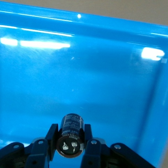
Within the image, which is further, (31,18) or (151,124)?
(151,124)

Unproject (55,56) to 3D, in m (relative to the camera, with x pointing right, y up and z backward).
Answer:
(-0.045, 0.043, -0.211)

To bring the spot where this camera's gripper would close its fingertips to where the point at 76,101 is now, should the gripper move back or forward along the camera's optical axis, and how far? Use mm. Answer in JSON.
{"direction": "forward", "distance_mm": 66}

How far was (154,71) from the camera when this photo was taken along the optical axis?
0.22 metres

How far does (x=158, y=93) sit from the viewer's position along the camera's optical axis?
224mm

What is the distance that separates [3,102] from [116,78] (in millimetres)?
194

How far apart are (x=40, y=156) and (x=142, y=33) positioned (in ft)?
0.59

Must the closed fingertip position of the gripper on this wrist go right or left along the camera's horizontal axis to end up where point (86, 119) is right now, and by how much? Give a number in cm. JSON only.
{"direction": "right", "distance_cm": 2.1}

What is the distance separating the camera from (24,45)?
206mm

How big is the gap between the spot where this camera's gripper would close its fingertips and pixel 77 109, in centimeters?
7.2

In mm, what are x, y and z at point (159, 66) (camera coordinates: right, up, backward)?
(119, 28, -219)

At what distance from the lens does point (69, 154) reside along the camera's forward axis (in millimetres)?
131

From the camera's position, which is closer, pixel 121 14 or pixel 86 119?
pixel 121 14

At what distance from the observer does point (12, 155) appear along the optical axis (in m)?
0.10

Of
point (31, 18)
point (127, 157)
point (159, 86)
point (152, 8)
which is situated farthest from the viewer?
point (159, 86)

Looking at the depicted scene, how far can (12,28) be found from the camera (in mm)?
200

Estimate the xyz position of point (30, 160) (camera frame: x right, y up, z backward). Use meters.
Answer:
(-0.035, -0.050, -0.086)

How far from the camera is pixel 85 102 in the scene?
0.23 m

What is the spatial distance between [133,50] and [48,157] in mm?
185

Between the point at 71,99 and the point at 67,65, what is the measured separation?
0.06 metres

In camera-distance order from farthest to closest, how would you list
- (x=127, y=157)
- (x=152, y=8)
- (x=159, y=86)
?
(x=159, y=86) > (x=152, y=8) > (x=127, y=157)

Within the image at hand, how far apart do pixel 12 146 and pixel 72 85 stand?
13.2cm

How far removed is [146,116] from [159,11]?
0.542 ft

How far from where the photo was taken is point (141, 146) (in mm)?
247

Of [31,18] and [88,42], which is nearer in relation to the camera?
[31,18]

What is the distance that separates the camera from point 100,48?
0.21 meters

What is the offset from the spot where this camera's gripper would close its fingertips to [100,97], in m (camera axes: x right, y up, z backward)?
(0.044, 0.042, -0.065)
